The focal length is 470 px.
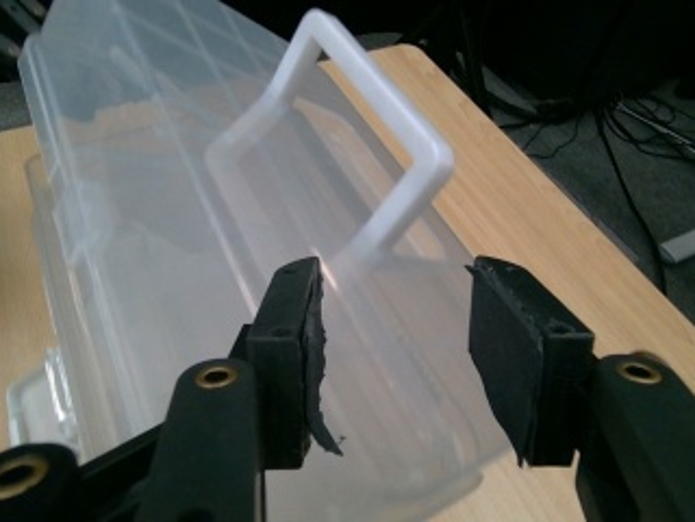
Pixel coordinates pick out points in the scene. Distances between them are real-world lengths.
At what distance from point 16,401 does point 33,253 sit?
191 millimetres

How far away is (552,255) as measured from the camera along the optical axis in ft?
1.64

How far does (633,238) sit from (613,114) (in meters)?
0.60

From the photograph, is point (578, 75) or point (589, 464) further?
point (578, 75)

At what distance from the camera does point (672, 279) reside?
1327 mm

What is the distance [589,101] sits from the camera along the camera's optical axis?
5.477ft

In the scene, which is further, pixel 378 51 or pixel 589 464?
pixel 378 51

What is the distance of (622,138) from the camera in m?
1.67

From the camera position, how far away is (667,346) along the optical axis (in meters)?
0.45

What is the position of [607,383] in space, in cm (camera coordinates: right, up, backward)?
(3.7, -1.7, -6.5)

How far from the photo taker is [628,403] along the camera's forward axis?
61mm

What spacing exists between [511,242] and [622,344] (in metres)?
0.15

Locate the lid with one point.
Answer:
(148, 218)

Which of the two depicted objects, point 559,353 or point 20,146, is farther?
point 20,146

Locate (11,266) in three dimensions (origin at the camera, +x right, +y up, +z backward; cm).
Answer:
(-30.6, -0.5, -43.4)

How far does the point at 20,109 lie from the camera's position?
56.60 inches

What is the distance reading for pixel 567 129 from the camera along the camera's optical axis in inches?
66.31

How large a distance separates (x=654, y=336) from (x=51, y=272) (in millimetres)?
523
